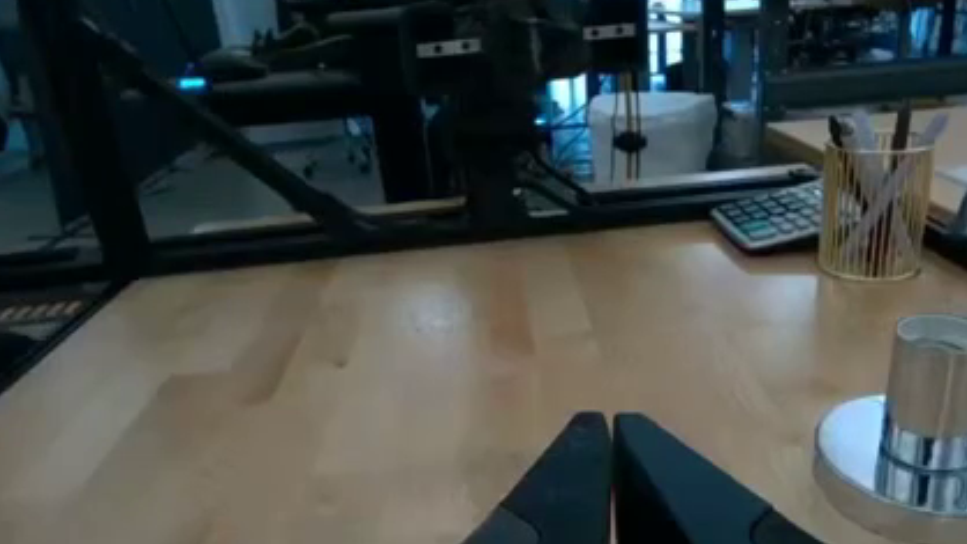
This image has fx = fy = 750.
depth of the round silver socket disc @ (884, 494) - 33.4 cm.
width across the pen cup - 7.4 cm.
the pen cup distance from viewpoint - 55.9 cm.
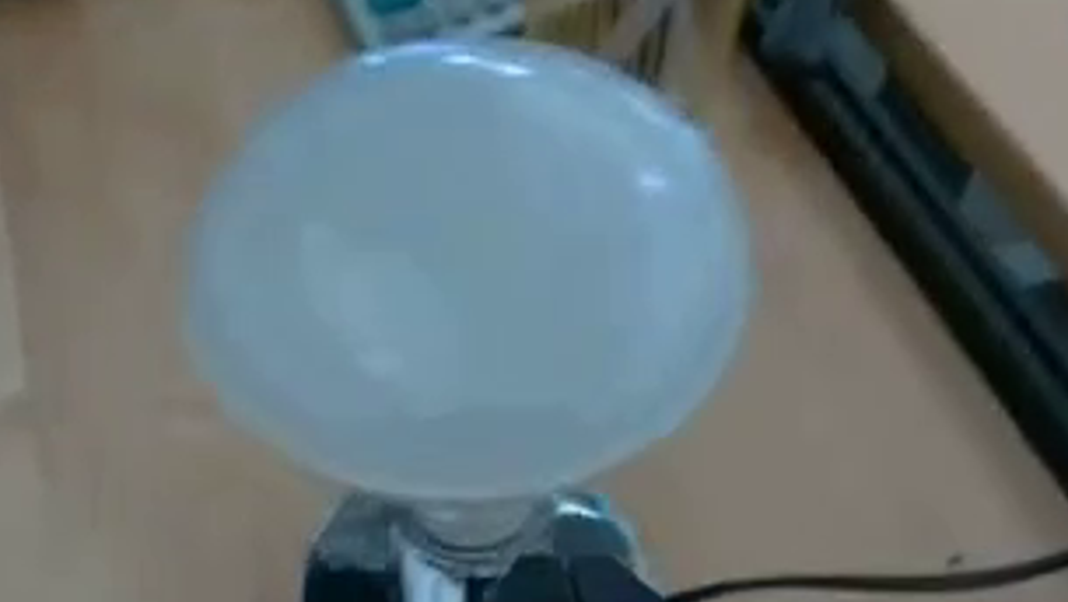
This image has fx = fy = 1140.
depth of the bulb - 18.6 cm.
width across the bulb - 9.4 cm.
